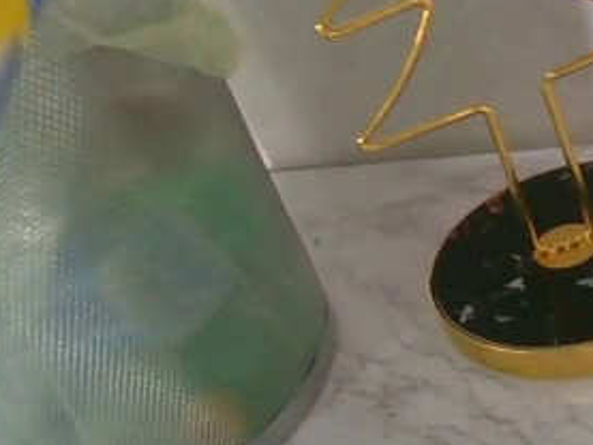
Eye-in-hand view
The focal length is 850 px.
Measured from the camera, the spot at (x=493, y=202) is 50 cm away.
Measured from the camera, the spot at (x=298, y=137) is 68 cm away.
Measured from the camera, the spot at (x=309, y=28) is 60 cm away.
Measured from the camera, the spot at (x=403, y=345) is 47 cm away.
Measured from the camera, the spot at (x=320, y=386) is 46 cm away.
